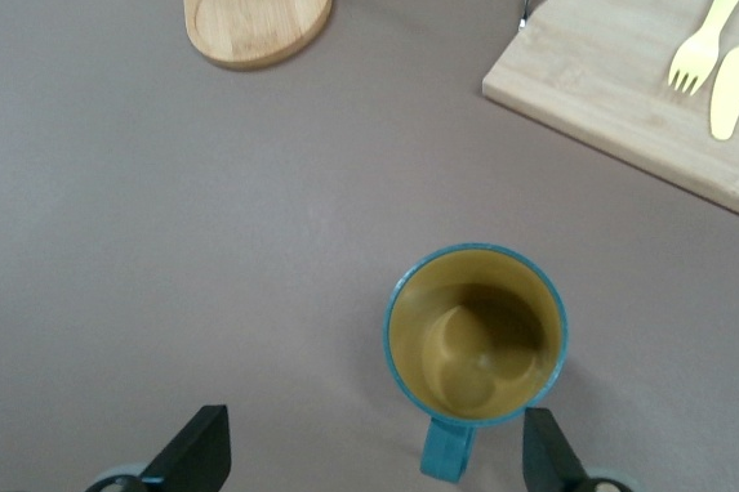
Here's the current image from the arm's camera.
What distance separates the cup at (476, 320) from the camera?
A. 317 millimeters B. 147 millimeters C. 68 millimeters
A.
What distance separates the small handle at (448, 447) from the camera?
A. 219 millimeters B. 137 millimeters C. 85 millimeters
A.
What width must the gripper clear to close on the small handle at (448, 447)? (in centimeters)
1.9 centimeters
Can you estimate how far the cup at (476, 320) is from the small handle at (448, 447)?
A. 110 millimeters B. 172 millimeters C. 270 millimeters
A.
